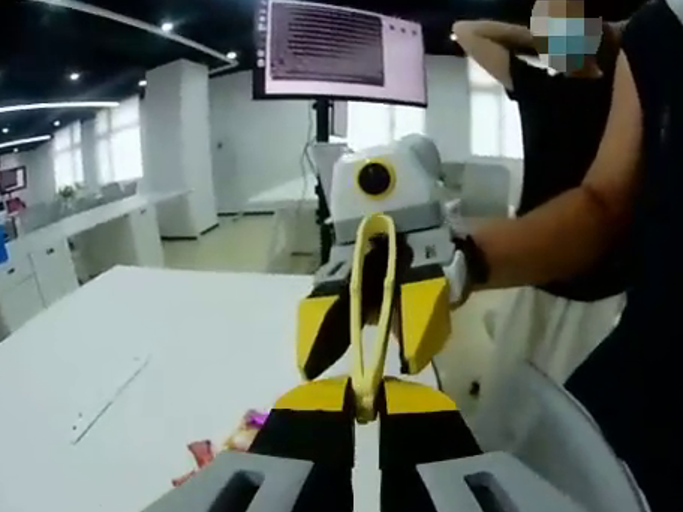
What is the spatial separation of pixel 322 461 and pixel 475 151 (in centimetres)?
485.7

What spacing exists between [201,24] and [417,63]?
3431mm

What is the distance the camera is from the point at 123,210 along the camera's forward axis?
2.60m

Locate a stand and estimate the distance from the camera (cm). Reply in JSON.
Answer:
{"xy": [322, 122], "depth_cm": 103.4}

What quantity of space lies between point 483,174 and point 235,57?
374.7 cm

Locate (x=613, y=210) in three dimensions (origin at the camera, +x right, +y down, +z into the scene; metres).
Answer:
(0.300, -0.047, 0.251)

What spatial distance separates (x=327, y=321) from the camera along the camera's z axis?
141mm

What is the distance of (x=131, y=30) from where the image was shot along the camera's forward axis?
2437 millimetres

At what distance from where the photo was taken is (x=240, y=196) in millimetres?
4911

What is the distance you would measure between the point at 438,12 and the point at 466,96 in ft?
4.71

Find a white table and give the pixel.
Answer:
[81,457]

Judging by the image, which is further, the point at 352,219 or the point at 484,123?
the point at 484,123

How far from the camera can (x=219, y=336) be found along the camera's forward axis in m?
0.66

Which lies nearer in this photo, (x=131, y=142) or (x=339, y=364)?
(x=339, y=364)

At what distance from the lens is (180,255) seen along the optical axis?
11.146ft

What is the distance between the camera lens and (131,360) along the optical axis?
0.56m

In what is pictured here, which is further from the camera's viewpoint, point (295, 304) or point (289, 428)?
point (295, 304)

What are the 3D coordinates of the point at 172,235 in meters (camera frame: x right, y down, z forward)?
(-2.385, -0.264, 4.019)

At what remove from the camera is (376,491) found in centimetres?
31.5
